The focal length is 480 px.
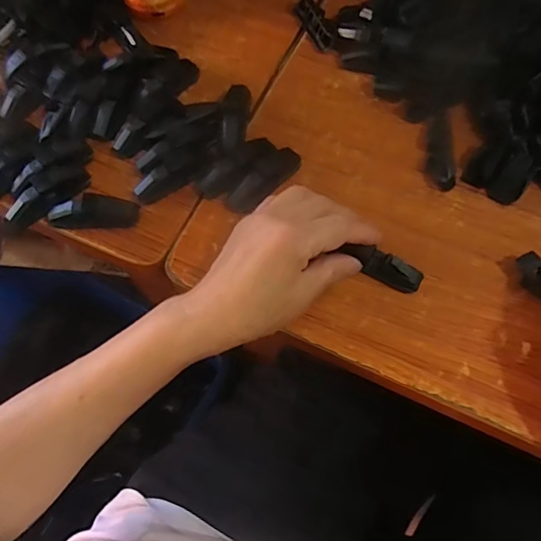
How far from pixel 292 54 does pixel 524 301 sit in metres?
0.32

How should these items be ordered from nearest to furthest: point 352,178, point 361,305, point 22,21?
1. point 361,305
2. point 352,178
3. point 22,21

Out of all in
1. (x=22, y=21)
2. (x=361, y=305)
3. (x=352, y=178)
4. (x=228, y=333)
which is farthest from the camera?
(x=22, y=21)

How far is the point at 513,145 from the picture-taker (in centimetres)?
39.5

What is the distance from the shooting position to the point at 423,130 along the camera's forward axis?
43.4 cm

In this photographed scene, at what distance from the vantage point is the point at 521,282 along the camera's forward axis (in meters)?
0.37

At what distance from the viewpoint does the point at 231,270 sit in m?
0.32

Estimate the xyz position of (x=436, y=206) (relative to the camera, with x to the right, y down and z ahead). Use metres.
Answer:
(0.141, -0.054, 0.405)

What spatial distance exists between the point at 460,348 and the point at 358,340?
2.90 inches

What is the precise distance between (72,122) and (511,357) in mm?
412

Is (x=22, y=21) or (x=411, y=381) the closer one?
(x=411, y=381)

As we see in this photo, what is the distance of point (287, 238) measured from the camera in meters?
0.31

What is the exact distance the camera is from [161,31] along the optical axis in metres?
0.49

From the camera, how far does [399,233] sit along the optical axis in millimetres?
393

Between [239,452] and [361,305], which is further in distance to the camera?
[239,452]

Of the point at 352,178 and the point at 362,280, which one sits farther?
the point at 352,178

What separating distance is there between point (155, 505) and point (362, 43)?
0.45m

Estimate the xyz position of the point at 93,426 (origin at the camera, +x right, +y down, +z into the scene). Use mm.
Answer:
(-115, 102, 311)

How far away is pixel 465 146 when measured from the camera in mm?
420

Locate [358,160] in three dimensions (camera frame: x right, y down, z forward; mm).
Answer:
(78, -97, 423)

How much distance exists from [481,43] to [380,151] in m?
0.14

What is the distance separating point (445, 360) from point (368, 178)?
0.17 meters

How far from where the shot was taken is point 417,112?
1.446 ft
